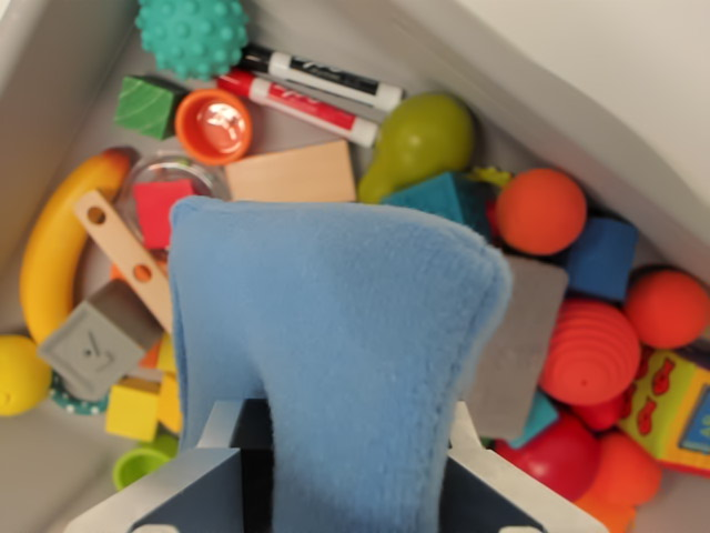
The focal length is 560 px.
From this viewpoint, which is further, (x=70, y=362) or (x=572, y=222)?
(x=70, y=362)

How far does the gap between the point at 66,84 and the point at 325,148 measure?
0.173m

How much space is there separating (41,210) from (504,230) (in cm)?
34.2

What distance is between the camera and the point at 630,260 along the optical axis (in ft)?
1.319

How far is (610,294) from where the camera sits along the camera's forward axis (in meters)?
0.397

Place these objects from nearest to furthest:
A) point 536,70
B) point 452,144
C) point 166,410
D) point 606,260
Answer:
1. point 536,70
2. point 452,144
3. point 606,260
4. point 166,410

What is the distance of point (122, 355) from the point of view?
15.62 inches

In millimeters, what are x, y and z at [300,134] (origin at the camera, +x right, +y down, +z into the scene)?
(-48, -100, 422)

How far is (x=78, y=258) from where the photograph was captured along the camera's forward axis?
43.7 centimetres

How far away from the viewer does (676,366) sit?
42.0 centimetres

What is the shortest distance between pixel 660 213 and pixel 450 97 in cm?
15.0

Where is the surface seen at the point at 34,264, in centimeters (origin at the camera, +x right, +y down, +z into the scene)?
(-24.2, -0.2, 41.6)

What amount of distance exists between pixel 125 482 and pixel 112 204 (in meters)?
0.236

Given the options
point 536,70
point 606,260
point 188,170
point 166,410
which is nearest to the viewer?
point 536,70

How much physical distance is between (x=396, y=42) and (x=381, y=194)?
0.327 ft

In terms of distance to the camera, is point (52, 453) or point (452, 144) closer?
point (452, 144)

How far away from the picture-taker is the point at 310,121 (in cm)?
40.7

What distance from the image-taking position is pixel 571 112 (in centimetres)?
31.2

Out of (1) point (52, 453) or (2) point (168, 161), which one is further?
(1) point (52, 453)

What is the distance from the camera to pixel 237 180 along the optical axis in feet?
1.351

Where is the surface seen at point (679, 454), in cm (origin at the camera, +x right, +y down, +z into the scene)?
(23.3, 13.8, 41.9)

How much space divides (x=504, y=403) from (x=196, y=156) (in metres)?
0.279

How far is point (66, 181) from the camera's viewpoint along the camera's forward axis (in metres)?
0.407
